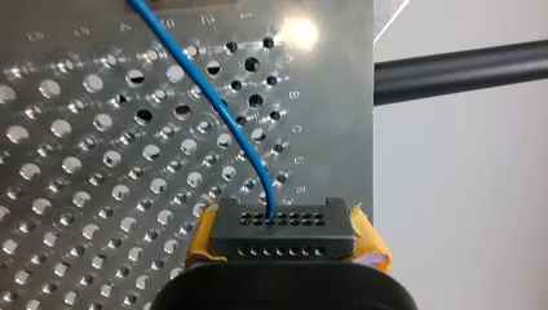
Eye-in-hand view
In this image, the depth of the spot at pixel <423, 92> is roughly 273 millimeters.
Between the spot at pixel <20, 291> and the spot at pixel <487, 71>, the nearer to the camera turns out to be the spot at pixel <20, 291>.
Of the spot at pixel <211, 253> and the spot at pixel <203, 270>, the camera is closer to the spot at pixel <203, 270>.
